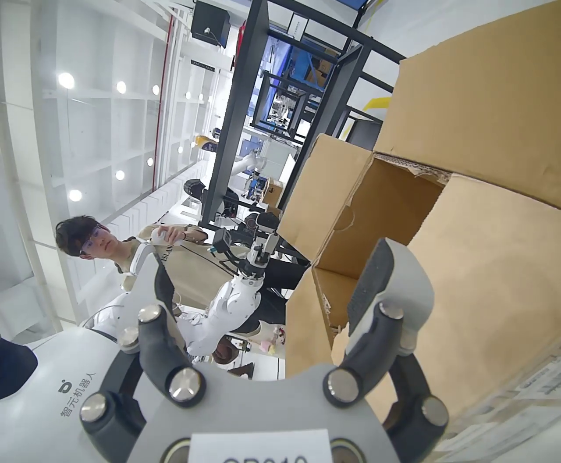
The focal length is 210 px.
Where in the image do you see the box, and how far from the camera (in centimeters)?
(482, 263), 13.1 centimeters

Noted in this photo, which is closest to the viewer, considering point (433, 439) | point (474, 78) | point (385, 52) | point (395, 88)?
point (433, 439)

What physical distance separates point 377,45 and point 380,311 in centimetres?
82.1

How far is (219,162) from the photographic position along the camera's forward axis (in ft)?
2.544

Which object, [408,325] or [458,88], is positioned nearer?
[408,325]

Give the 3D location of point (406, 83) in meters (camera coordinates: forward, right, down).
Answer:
(0.248, 0.171, -0.189)

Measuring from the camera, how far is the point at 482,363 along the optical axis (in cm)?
11.7

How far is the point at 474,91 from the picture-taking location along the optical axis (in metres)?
0.154

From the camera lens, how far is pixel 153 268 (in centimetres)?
10.4

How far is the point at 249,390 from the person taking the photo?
0.204ft

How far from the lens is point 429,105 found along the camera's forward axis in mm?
207

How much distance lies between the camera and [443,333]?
14.5 centimetres

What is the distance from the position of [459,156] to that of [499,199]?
0.059m

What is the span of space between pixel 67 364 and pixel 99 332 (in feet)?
0.362

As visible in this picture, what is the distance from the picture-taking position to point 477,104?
15.2cm

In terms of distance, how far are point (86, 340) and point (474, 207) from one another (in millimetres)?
649

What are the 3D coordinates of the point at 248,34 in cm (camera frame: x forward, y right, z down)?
(61.4, -6.7, -61.5)

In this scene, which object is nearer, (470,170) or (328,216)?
(470,170)
